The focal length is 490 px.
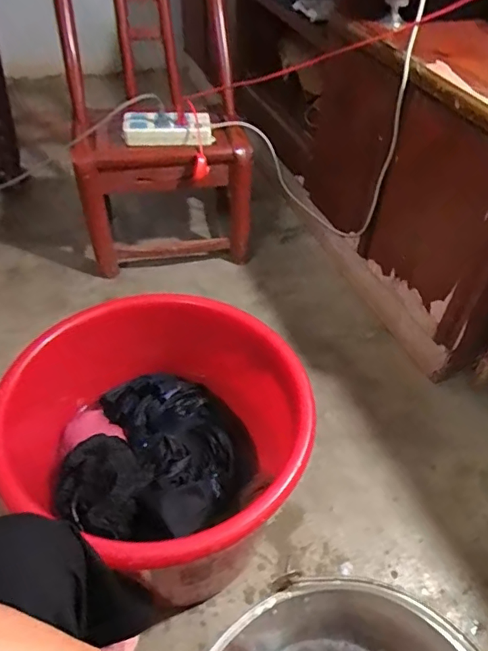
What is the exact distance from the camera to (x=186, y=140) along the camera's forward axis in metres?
1.115

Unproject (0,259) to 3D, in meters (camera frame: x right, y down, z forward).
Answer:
(-0.600, -0.161, 1.290)

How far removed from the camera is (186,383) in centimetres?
73.4

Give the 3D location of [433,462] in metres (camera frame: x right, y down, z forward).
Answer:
(0.360, 0.260, 0.885)

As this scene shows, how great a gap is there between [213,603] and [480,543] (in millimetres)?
458

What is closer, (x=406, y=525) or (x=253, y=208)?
(x=406, y=525)

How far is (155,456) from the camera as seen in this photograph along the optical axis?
0.648 metres

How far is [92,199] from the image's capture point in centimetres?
109.4

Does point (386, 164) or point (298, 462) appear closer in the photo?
point (298, 462)

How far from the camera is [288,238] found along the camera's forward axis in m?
1.419

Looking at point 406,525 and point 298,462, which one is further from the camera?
point 406,525

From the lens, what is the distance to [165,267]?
1266 mm

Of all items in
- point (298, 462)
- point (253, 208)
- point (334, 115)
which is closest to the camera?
point (298, 462)

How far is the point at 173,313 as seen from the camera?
69.5cm

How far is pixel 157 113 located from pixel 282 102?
19.34 inches

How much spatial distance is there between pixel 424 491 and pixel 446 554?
0.361ft

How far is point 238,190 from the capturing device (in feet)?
3.874

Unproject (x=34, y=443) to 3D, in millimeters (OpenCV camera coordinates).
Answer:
(-294, 168, 715)

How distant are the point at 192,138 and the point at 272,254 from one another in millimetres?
432

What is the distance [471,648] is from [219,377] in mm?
468

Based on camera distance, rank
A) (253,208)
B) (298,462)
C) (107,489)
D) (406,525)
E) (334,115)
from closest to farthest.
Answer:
(298,462), (107,489), (406,525), (334,115), (253,208)

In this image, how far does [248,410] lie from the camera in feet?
2.484

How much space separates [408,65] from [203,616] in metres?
0.947
